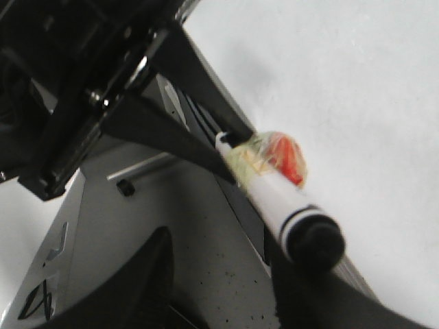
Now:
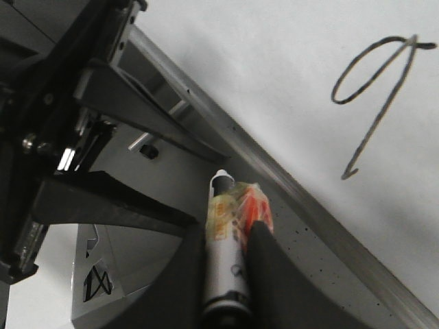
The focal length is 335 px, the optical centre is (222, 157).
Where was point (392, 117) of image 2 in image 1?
out of view
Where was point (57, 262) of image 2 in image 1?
[11, 261]
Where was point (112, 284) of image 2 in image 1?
[53, 309]
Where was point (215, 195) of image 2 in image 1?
moved
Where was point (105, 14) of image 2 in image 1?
out of view
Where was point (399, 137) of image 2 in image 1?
out of view
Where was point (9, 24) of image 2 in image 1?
hidden
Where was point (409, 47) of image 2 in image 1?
out of view
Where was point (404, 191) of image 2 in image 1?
out of view
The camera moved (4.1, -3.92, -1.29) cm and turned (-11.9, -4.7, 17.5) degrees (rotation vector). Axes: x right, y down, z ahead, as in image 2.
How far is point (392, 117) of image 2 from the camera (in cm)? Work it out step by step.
Match in image 1: out of view, so can't triangulate
Estimated depth ≈ 17.9 cm
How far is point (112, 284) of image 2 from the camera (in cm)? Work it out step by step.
Match in image 1: (53, 309)
Lens distortion: small
With the camera's turn undone = (53, 309) rotated by (11.9, 4.7, -17.5) degrees = (135, 263)
Disparity in x = 135 - 112 = 23 px
Pixels from centre = 135 - 222 = -87 px
Depth = (focal length · move right - pixels from centre · move ahead) / disparity = (335 · 4.1 - (-87) · (-1.29)) / 23 = (1373.5 - 112.23) / 23 = 1261.27 / 23 = 54.8 cm
